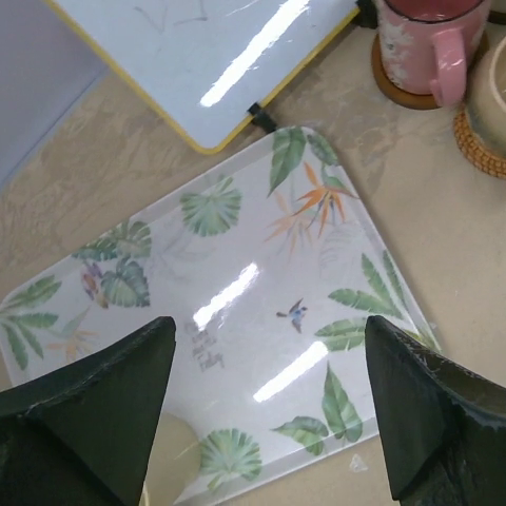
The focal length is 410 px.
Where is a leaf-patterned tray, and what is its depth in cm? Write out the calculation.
Position in the image: (266, 264)
Edges: (140, 211), (293, 471)
Size in pixels = sqrt((293 - 140)^2 + (471 - 211)^2) = 302 px
Physical size ≈ 31.3 cm
Depth = focal length * physical size / size in pixels = 410 * 31.3 / 302 = 42.5 cm
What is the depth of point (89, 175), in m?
0.49
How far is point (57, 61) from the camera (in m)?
0.47
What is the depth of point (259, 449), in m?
0.41
